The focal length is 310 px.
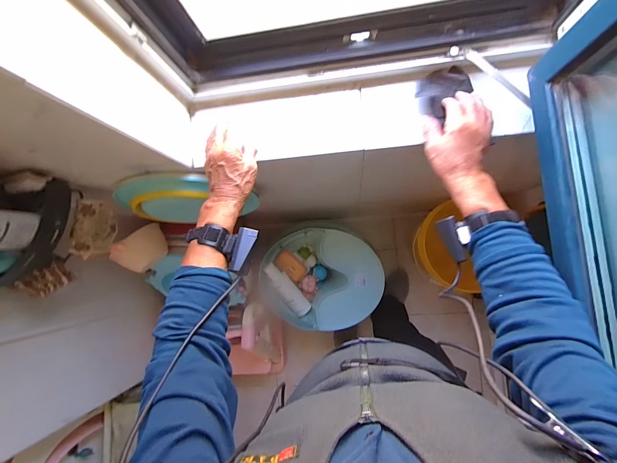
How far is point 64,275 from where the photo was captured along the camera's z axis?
2.162ft

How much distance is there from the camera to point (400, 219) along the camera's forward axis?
54.84 inches

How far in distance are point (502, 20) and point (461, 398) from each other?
0.567 m

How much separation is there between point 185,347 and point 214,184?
24.4 cm

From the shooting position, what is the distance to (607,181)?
110.0 centimetres

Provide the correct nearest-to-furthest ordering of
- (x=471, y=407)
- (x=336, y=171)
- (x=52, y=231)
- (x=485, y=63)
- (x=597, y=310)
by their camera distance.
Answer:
(x=471, y=407)
(x=597, y=310)
(x=485, y=63)
(x=52, y=231)
(x=336, y=171)

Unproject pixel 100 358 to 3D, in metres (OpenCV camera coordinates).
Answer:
(-0.650, 0.395, 0.963)

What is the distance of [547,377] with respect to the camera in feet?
0.924

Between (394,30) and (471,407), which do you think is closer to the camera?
(471,407)

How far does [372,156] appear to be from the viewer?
4.446 ft

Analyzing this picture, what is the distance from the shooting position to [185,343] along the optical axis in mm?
367

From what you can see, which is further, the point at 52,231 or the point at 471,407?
the point at 52,231

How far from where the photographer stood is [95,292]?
0.902m

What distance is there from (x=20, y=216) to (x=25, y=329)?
1.282ft

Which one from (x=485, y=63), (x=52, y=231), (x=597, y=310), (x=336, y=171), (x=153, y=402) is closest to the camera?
(x=153, y=402)

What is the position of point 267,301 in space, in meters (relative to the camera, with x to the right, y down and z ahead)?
(-0.153, 0.261, 1.151)

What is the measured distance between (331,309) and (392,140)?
0.729 meters

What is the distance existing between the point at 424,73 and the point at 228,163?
361 millimetres

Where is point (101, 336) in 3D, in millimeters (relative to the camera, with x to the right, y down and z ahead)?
(-640, 324, 955)

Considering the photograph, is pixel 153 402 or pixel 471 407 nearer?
pixel 471 407

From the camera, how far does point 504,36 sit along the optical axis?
1.591 feet

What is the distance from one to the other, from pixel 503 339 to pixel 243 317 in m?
0.878

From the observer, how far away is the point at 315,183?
140.7 cm
